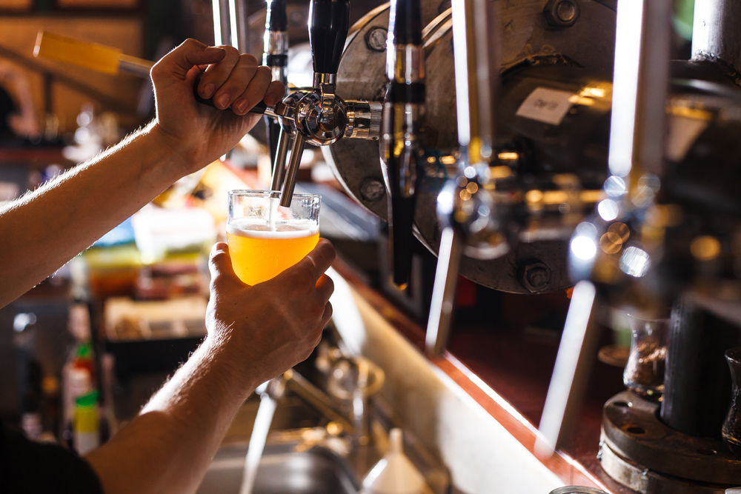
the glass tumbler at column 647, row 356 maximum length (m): 0.11
